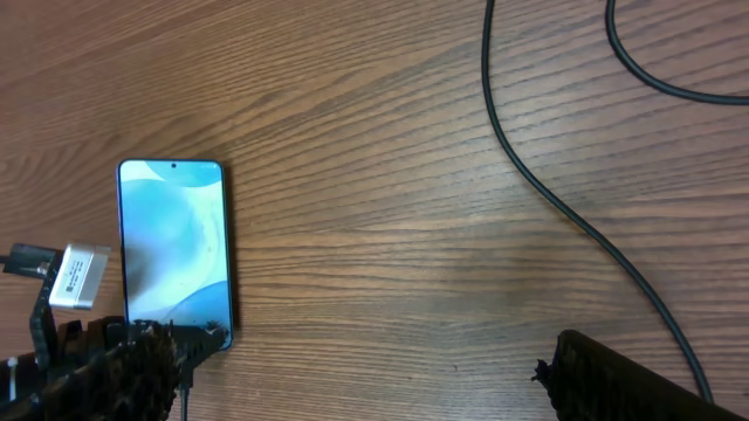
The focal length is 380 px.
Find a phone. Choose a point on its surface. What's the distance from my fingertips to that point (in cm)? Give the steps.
Where the fingertips would meet: pixel (370, 348), depth ~ 9.5 cm
Phone: pixel (170, 188), depth ~ 31.7 cm
Ahead = object depth - fingertip depth = 31.7 - 9.5 = 22.2 cm
Right of the fingertips ~ -16.8 cm
Down from the fingertips ~ -5.2 cm
Distance = sqrt(ahead**2 + right**2 + down**2) = sqrt(22.2**2 + (-16.8)**2 + (-5.2)**2) = 28.3 cm
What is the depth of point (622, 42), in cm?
23.2
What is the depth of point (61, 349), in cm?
24.5
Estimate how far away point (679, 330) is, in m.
0.222
